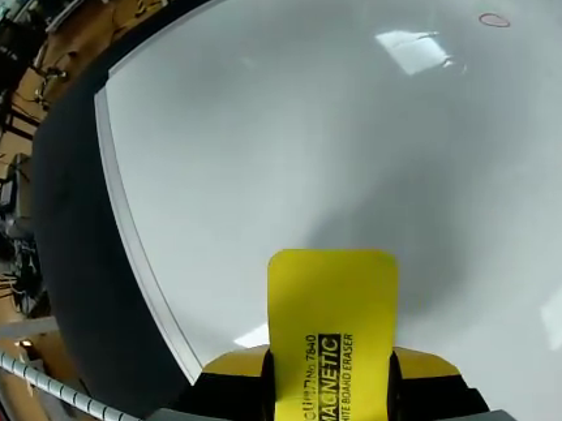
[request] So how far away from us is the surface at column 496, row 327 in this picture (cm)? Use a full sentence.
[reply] The depth of the surface at column 496, row 327 is 12.5 cm.
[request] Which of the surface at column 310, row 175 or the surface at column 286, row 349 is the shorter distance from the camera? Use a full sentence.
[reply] Of the surface at column 310, row 175 and the surface at column 286, row 349, the camera is closer to the surface at column 286, row 349.
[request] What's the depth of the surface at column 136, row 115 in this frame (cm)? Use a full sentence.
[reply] The distance from the camera to the surface at column 136, row 115 comes out to 20.6 cm.
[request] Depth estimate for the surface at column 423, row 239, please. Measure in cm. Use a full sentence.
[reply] The surface at column 423, row 239 is at a depth of 14.6 cm.
